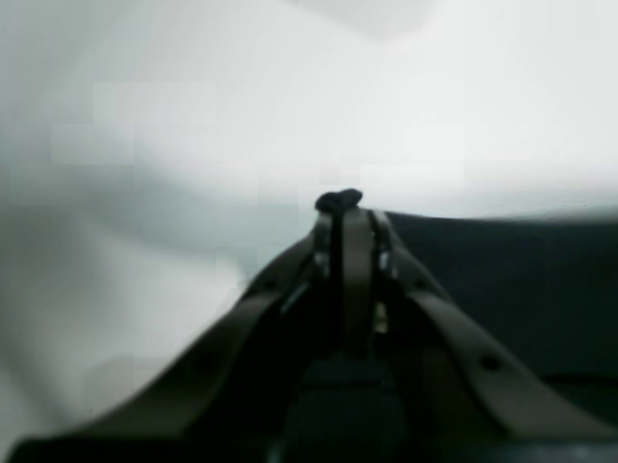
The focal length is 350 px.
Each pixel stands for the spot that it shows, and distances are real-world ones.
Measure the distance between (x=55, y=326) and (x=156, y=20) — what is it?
0.711ft

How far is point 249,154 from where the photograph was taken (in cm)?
24.3

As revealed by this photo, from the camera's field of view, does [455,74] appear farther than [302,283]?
Yes

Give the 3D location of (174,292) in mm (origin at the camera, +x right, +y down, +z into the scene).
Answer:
(-84, 39, 232)

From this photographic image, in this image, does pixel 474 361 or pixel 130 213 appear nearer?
pixel 474 361

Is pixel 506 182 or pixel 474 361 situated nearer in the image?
pixel 474 361

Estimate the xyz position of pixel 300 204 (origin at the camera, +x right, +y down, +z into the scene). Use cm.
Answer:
(-0.5, -1.8, 23.5)

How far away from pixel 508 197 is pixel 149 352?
0.841ft

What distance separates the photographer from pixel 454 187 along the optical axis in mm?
232

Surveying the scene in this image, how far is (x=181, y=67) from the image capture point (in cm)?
25.4

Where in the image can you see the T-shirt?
[572, 289]

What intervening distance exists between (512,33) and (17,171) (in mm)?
360

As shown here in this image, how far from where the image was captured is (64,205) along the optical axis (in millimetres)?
244

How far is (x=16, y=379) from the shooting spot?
23.1cm

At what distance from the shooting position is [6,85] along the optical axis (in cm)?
25.9

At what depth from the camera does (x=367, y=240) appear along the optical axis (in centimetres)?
10.2

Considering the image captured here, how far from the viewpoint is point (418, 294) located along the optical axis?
0.262 ft

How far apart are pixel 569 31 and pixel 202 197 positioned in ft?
0.976
